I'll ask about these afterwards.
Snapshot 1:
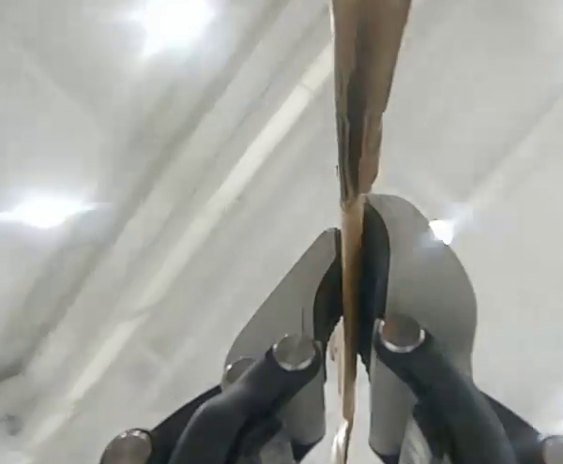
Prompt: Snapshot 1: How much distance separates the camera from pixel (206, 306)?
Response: around 5.01 m

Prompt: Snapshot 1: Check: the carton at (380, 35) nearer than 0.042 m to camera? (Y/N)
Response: N

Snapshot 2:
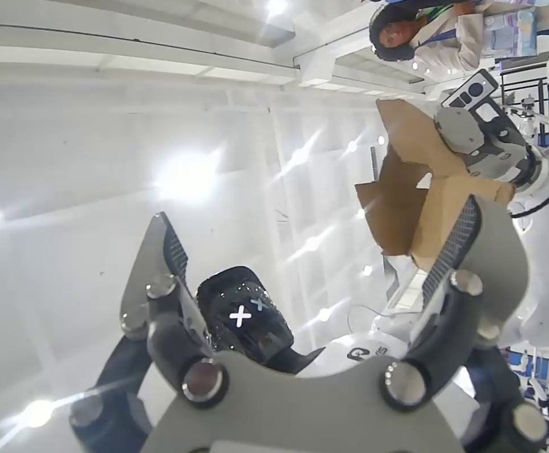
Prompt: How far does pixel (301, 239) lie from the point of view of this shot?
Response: around 5.16 m

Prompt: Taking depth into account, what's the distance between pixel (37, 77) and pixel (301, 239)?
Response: around 4.47 m

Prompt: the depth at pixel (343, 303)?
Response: around 5.67 m

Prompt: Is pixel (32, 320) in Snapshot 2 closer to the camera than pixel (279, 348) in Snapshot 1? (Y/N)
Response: N

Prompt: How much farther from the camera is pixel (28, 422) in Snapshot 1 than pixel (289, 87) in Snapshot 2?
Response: 0.85 m

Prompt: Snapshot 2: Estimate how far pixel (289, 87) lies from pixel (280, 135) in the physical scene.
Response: around 1.01 m

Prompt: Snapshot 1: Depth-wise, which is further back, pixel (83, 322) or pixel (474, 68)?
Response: pixel (83, 322)

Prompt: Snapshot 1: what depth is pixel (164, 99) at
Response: around 4.52 m

